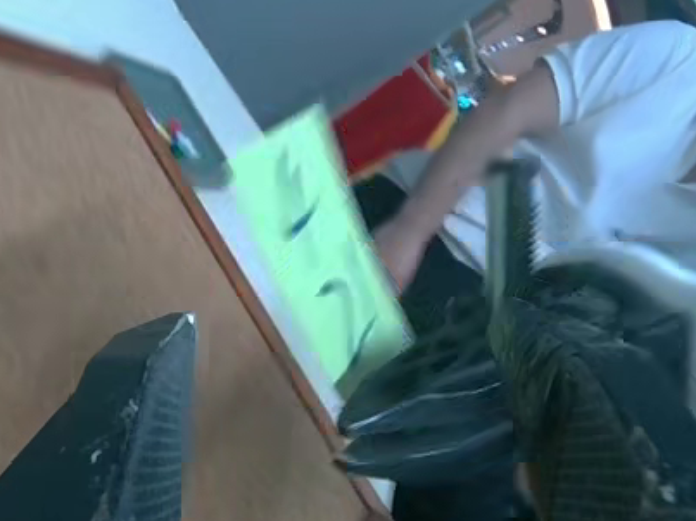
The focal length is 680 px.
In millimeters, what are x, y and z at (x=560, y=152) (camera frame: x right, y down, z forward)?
(289, -148, 960)

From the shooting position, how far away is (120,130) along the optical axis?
1.153 ft

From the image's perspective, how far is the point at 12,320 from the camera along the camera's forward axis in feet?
0.66

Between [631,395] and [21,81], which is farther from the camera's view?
[21,81]

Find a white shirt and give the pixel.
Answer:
(620, 149)

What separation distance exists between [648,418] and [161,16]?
1.931ft

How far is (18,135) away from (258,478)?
0.557 feet

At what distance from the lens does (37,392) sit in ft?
0.64

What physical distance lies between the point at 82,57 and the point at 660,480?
1.198ft

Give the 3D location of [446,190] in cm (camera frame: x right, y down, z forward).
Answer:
(13.1, -9.4, 93.2)

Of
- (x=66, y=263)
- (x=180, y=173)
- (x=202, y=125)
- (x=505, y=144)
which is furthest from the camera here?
(x=505, y=144)

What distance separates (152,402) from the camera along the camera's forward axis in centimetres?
7.4

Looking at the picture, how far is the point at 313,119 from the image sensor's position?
0.22m

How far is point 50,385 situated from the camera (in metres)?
0.20

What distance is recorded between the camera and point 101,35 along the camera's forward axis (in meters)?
0.43

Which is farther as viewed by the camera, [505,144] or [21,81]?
[505,144]

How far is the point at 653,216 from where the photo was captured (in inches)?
38.80

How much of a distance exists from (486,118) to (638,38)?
0.24 metres
